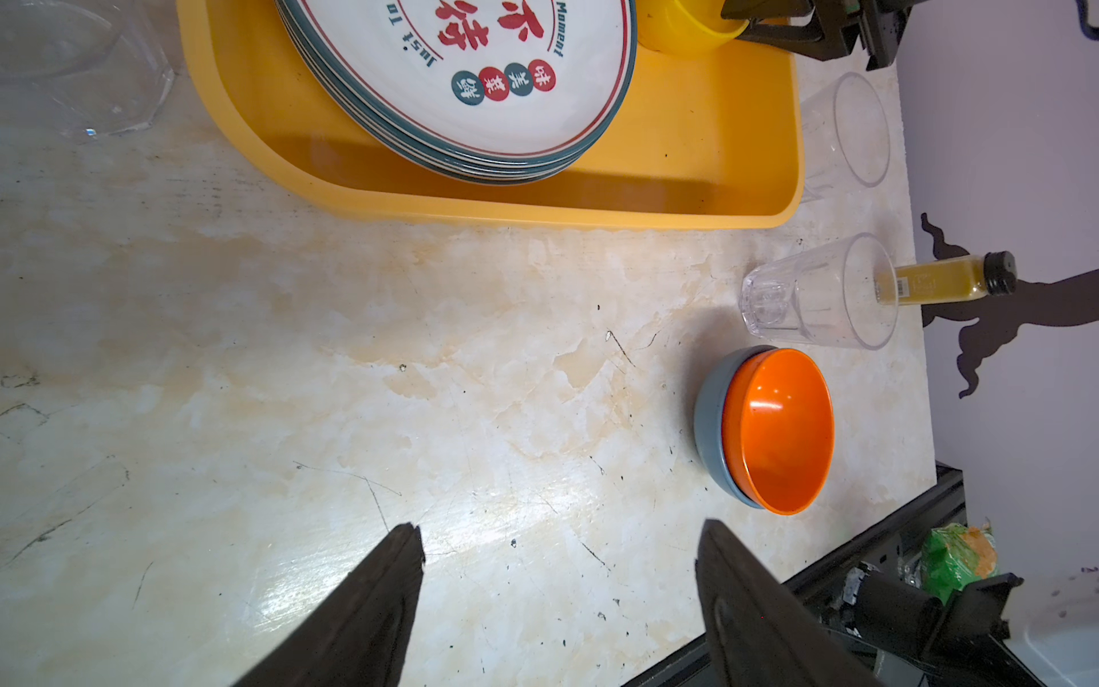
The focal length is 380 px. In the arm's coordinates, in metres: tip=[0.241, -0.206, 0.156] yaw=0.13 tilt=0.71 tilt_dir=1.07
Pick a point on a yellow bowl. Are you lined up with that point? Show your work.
Yellow bowl: pixel (681, 27)
Where the gripper would land, going straight down: (435, 443)
Gap right in the image ≈ 0.143 m
Gap up in the image ≈ 0.252 m
Image right, in the arm's axes = (cos(yaw), sin(yaw)) = (cos(0.13), sin(0.13)) = (0.992, 0.130)
Image up, in the arm's axes = (-sin(yaw), cos(yaw)) = (-0.130, 0.992)
Move = gap right · image right + gap up · image up = 0.143 · (0.992, 0.130) + 0.252 · (-0.130, 0.992) = (0.109, 0.269) m
Goal = tip + move = (0.241, -0.206) + (0.109, 0.269) = (0.350, 0.063) m
Length of the move = √(0.109² + 0.269²) = 0.290 m
Lined up (within 0.02 m)? 0.290 ≥ 0.02, so no
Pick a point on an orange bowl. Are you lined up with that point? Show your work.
Orange bowl: pixel (776, 418)
Where the gripper would land, going straight down: (435, 443)
Gap right in the image ≈ 0.276 m
Gap up in the image ≈ -0.002 m
Image right, in the arm's axes = (cos(yaw), sin(yaw)) = (cos(0.13), sin(0.13)) = (0.992, 0.130)
Image up, in the arm's axes = (-sin(yaw), cos(yaw)) = (-0.130, 0.992)
Move = gap right · image right + gap up · image up = 0.276 · (0.992, 0.130) + (-0.002) · (-0.130, 0.992) = (0.274, 0.034) m
Goal = tip + move = (0.241, -0.206) + (0.274, 0.034) = (0.515, -0.172) m
Length of the move = √(0.274² + 0.034²) = 0.276 m
Lined up (within 0.02 m)? 0.276 ≥ 0.02, so no
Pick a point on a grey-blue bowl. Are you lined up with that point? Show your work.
Grey-blue bowl: pixel (715, 387)
Where the gripper would land, going straight down: (435, 443)
Gap right in the image ≈ 0.196 m
Gap up in the image ≈ 0.026 m
Image right, in the arm's axes = (cos(yaw), sin(yaw)) = (cos(0.13), sin(0.13)) = (0.992, 0.130)
Image up, in the arm's axes = (-sin(yaw), cos(yaw)) = (-0.130, 0.992)
Move = gap right · image right + gap up · image up = 0.196 · (0.992, 0.130) + 0.026 · (-0.130, 0.992) = (0.191, 0.051) m
Goal = tip + move = (0.241, -0.206) + (0.191, 0.051) = (0.432, -0.155) m
Length of the move = √(0.191² + 0.051²) = 0.198 m
Lined up (within 0.02 m)? 0.198 ≥ 0.02, so no
